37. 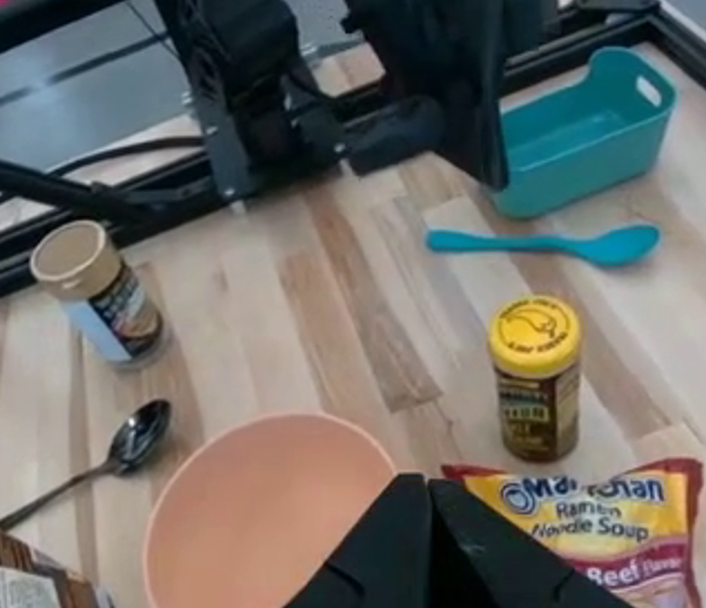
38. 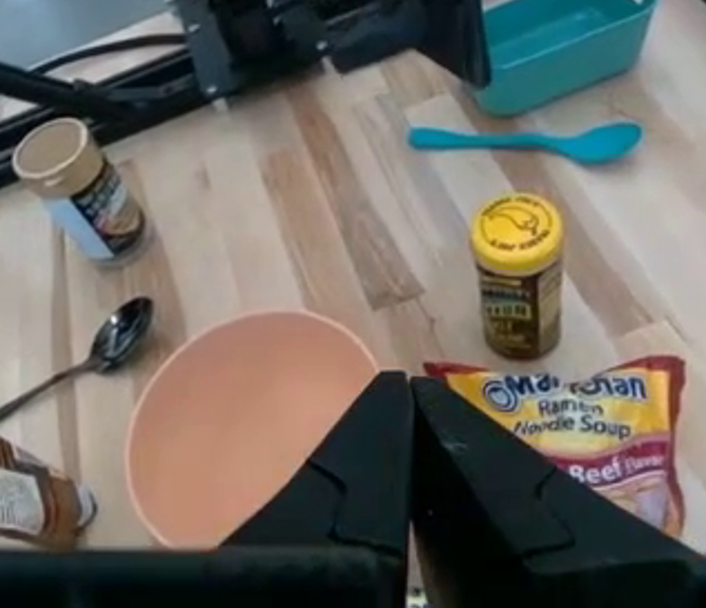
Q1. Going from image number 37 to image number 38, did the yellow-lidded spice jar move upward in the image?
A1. yes

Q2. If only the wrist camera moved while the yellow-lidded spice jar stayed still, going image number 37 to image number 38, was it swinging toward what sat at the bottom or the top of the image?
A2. the bottom

